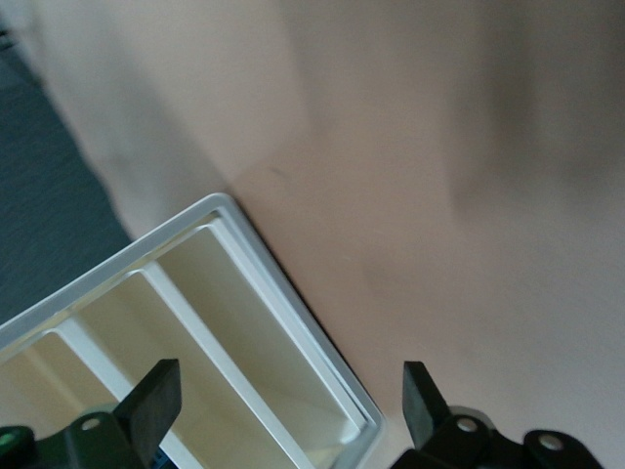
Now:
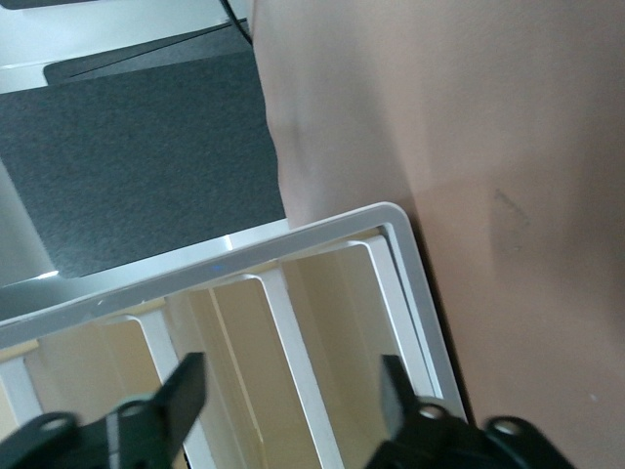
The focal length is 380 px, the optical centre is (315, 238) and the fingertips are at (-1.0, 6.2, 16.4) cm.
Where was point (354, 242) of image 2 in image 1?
[201, 227]
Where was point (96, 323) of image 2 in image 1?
[19, 344]
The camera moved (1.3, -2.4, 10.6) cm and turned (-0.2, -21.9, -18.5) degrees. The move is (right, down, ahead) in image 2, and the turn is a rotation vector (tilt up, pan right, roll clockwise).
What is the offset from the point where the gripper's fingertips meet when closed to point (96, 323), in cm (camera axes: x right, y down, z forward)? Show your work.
Match in image 1: (19, 344)
Lens distortion: small
Without the rotation = (19, 344) rotated by (0.2, 21.9, 18.5) degrees = (191, 263)
Parallax in x = 191 - 96 = 95 px
Pixels from centre = 191 - 315 = -124 px
Depth = (focal length * move right - pixels from centre * move ahead) / parallax = (380 * 1.3 - (-124) * 10.6) / 95 = (494 - (-1314.4)) / 95 = 1808.4 / 95 = 19.0 cm
Right of the camera = (x - centre x) * depth / focal length = (96 - 315) * 19.0 / 380 = -10.9 cm
Down from the camera = (y - centre y) * depth / focal length = (323 - 238) * 19.0 / 380 = 4.2 cm
Offset = (right, down, depth) - fingertips = (-10.9, 4.2, 19.0) - (-1.0, 6.2, 16.4) = (-9.9, -2.0, 2.6) cm
Would closing now pinch that exact spot? no
